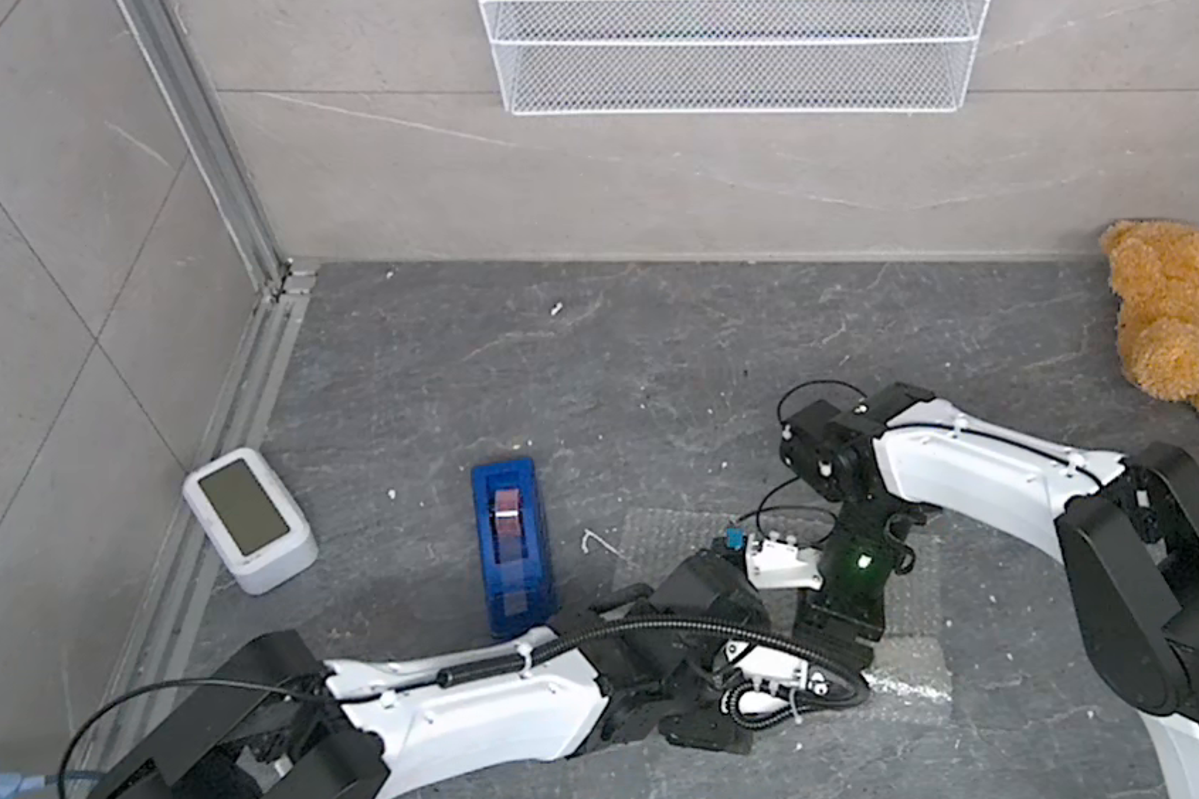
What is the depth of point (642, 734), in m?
0.673
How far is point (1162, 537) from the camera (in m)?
0.619
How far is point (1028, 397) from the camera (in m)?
1.113
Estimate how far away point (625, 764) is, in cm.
86.5
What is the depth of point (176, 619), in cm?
97.2
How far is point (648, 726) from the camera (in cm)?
66.9
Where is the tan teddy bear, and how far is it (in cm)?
(1164, 325), 96.7 cm
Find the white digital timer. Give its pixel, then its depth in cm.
(250, 514), 96.6 cm
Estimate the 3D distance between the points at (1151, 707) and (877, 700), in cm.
30.6
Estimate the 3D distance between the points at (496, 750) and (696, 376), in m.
0.611
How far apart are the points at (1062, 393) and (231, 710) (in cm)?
88.6
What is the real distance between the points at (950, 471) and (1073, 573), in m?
0.118
